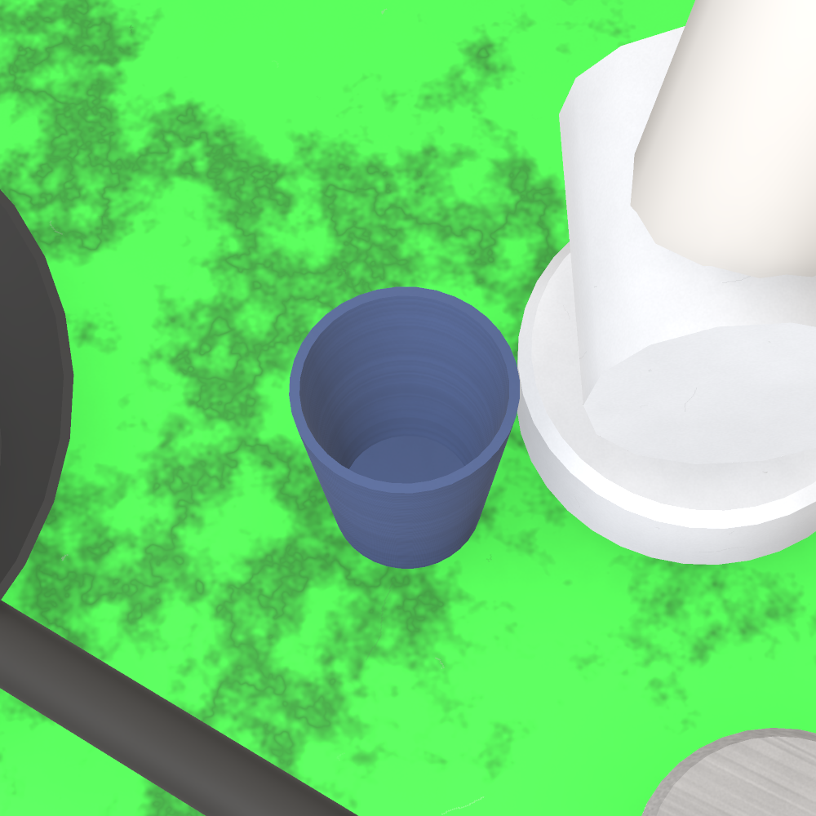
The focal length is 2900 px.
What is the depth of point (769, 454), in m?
0.833
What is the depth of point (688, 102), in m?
0.732
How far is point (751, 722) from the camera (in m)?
0.859
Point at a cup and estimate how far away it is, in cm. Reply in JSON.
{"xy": [405, 419], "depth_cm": 89.0}
